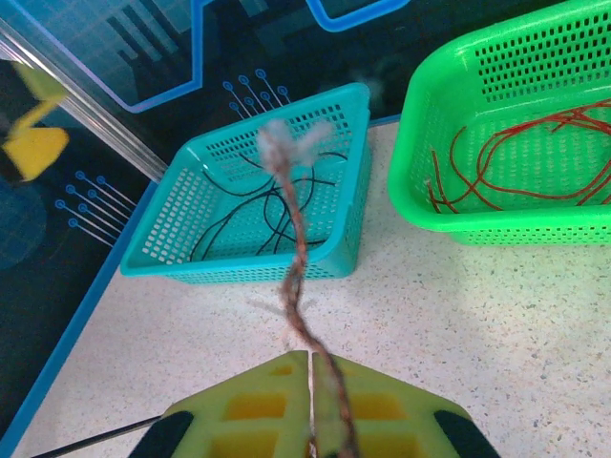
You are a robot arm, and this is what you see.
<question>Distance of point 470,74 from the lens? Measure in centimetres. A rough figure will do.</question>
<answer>44 cm</answer>
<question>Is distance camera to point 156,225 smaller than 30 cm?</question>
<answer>No</answer>
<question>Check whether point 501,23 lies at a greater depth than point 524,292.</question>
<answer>Yes</answer>
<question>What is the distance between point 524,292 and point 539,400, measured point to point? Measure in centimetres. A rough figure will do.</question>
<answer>9 cm</answer>
